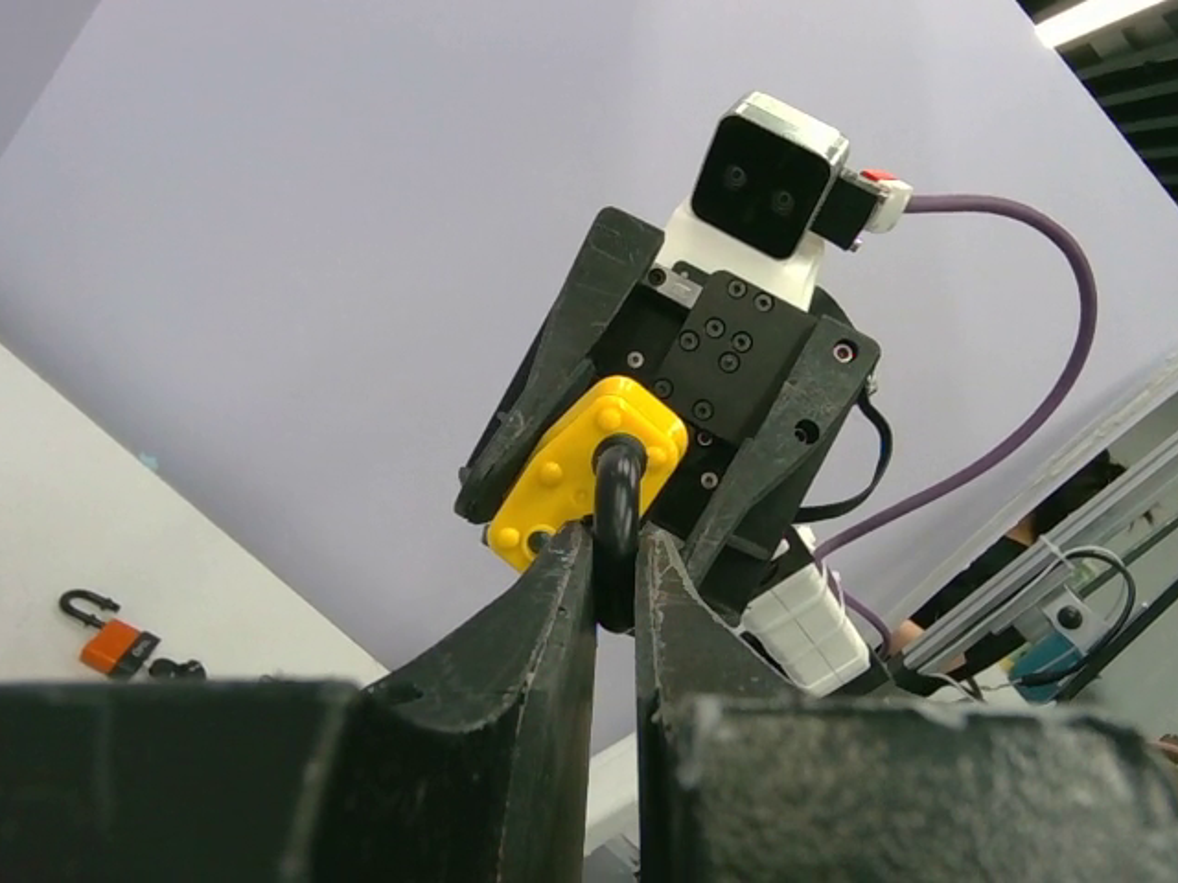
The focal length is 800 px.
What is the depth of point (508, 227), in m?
0.789
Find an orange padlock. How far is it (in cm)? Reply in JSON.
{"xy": [120, 644], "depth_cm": 64.1}
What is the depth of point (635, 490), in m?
0.148
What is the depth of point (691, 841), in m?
0.031
